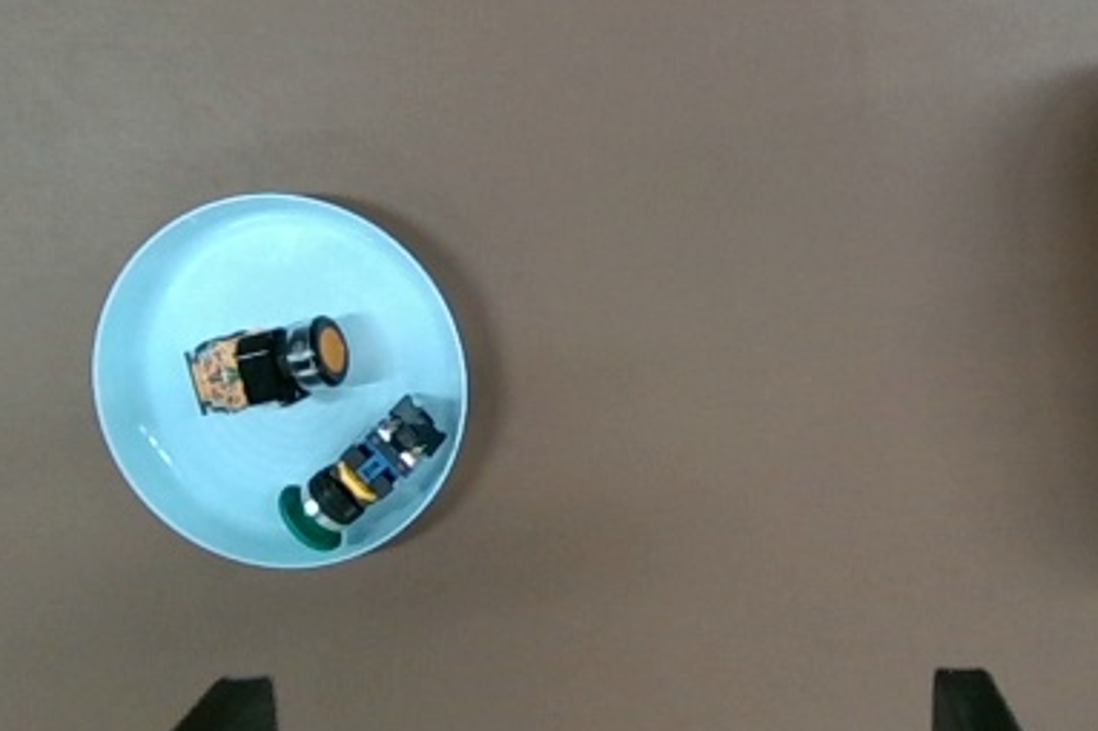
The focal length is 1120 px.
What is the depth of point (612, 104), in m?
0.531
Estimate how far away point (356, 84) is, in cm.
53.7
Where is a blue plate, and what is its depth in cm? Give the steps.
Location: (256, 259)
Edges: (279, 196), (279, 566)
Size in pixels = 566 - 196 = 370 px
True size ≈ 18.3 cm
Depth = focal length · true size / size in pixels = 1120 · 18.3 / 370 = 55.4 cm
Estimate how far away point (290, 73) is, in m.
0.538
